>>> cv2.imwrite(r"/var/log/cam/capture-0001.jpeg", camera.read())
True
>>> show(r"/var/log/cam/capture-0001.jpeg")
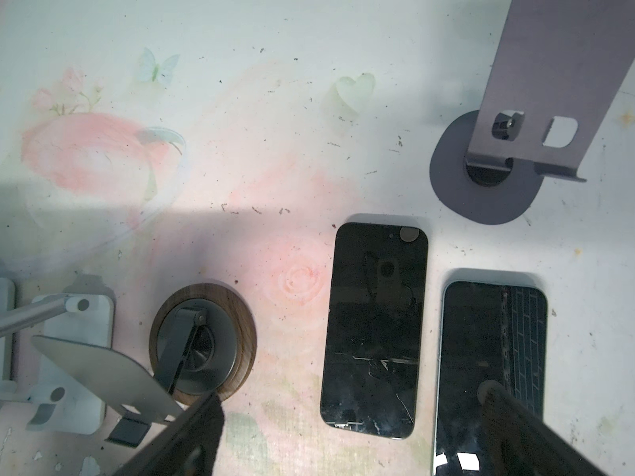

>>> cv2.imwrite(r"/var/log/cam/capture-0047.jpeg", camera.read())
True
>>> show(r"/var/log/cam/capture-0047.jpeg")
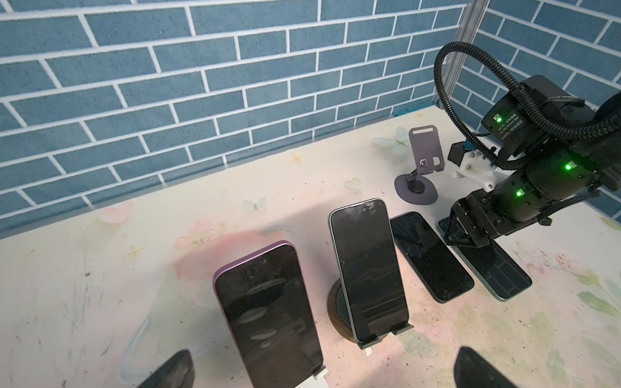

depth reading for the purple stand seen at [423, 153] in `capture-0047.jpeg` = 457 mm
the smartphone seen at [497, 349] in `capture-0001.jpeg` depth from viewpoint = 180 mm
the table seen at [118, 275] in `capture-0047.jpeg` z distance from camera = 386 mm
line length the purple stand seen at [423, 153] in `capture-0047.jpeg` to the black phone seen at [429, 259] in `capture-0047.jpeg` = 173 mm
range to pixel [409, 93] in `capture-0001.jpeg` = 223 mm
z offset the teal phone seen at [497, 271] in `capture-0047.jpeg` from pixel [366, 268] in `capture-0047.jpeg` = 98 mm
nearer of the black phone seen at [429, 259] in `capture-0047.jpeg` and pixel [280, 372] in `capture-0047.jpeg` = pixel [280, 372] in `capture-0047.jpeg`
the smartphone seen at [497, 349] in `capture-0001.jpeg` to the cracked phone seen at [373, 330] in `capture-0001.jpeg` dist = 91 mm
